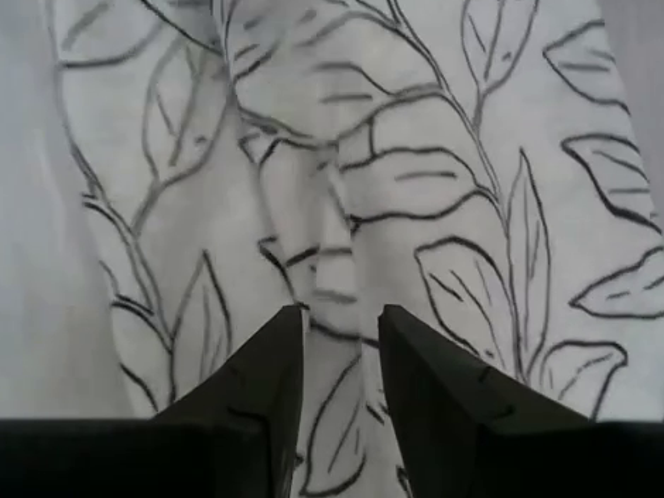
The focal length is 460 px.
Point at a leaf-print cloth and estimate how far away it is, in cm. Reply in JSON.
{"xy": [355, 150], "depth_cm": 12.5}
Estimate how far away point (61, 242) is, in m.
0.126
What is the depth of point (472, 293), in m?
0.128
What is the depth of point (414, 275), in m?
0.124
